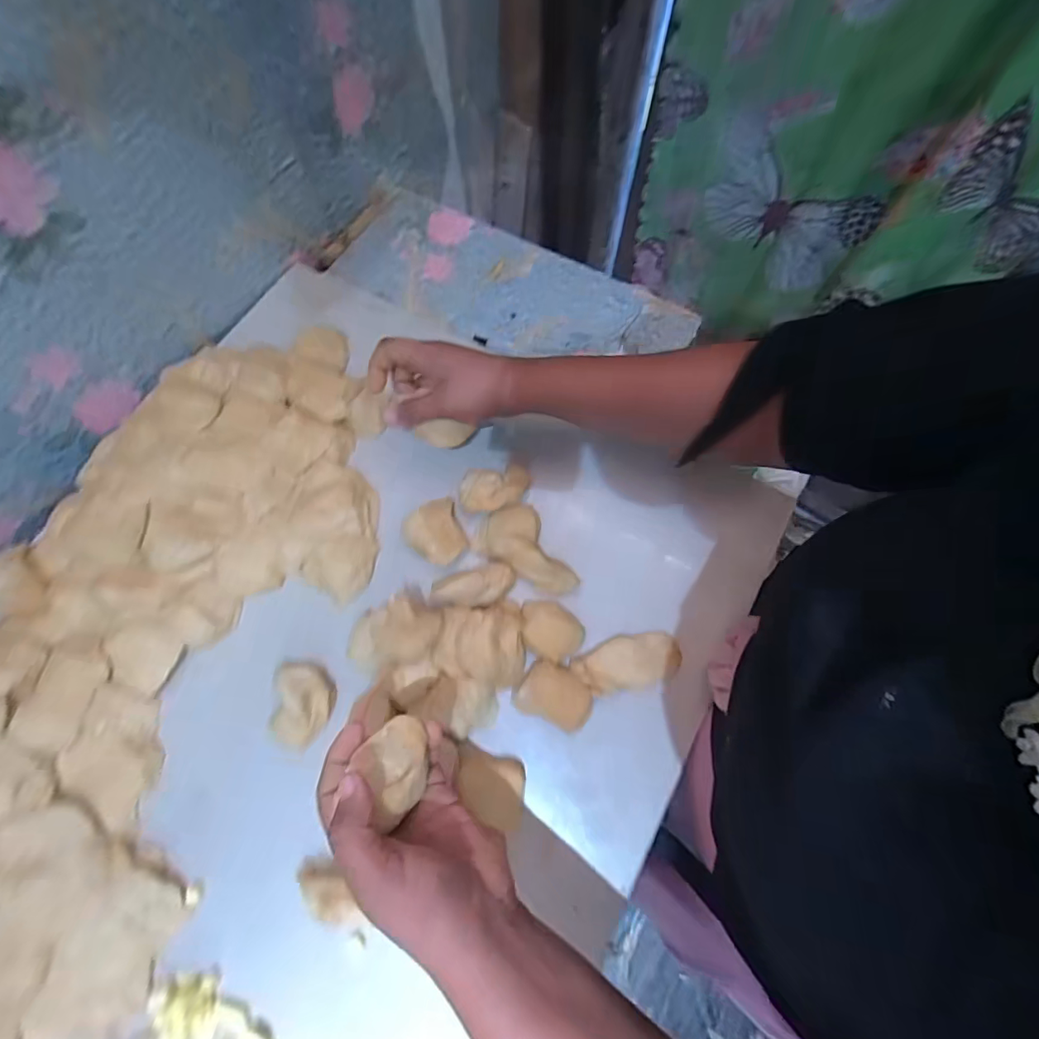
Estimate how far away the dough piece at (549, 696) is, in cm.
40.6
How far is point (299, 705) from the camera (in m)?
0.392
